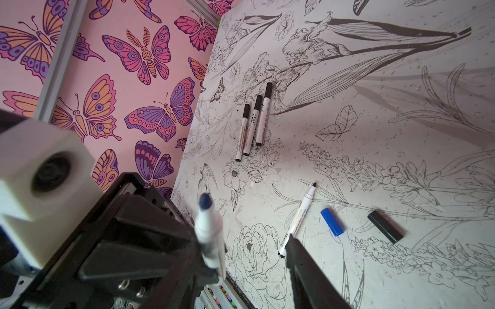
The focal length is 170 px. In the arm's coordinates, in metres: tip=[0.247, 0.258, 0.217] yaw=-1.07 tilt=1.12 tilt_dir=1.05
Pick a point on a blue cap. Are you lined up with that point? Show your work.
Blue cap: at (334, 224)
Spot straight below the gripper: (356, 237)
Gap right in the image ~ -0.020 m
Gap up in the image ~ 0.016 m
Image right, in the arm's axes = (cos(yaw), sin(yaw)) = (cos(-1.07), sin(-1.07)) = (0.480, -0.877)
Image up, in the arm's axes = (-sin(yaw), cos(yaw)) = (0.877, 0.480)
Move = gap right * image right + gap up * image up = -0.020 * (0.480, -0.877) + 0.016 * (0.877, 0.480) = (0.004, 0.025) m
Goal = tip + move = (0.247, 0.258) + (0.004, 0.025) = (0.251, 0.283) m
Distance to move = sqrt(0.004**2 + 0.025**2) = 0.025 m
Lined up (within 0.02 m)? 0.025 >= 0.02, so no
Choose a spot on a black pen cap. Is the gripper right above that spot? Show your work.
Black pen cap: at (387, 229)
Spot straight below the gripper: (356, 237)
Gap right in the image ~ 0.037 m
Gap up in the image ~ 0.009 m
Image right, in the arm's axes = (cos(yaw), sin(yaw)) = (cos(-1.07), sin(-1.07)) = (0.480, -0.877)
Image up, in the arm's axes = (-sin(yaw), cos(yaw)) = (0.877, 0.480)
Move = gap right * image right + gap up * image up = 0.037 * (0.480, -0.877) + 0.009 * (0.877, 0.480) = (0.026, -0.028) m
Goal = tip + move = (0.247, 0.258) + (0.026, -0.028) = (0.273, 0.230) m
Distance to move = sqrt(0.026**2 + (-0.028)**2) = 0.038 m
Lined up (within 0.02 m)? 0.038 >= 0.02, so no
